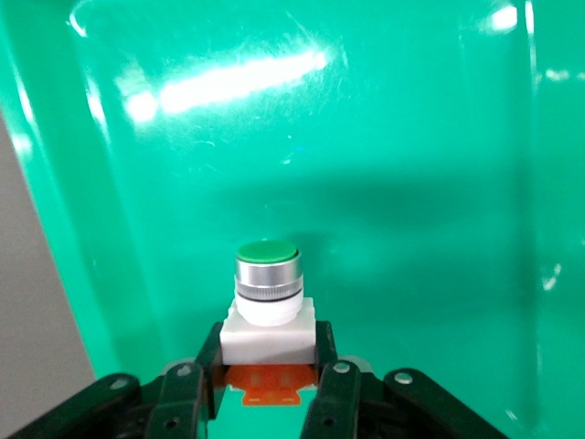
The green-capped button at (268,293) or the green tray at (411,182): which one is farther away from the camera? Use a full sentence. Checking the green-capped button at (268,293) against the green tray at (411,182), the farther from the camera turns out to be the green tray.
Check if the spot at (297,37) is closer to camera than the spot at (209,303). yes
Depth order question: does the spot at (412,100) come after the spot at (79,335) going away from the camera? no
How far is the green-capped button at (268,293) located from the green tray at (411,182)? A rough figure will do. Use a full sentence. A straight line from the green-capped button at (268,293) to the green tray at (411,182) would be 100 millimetres long.
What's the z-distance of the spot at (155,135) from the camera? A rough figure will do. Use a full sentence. By my estimate, the spot at (155,135) is 183 millimetres from the camera.
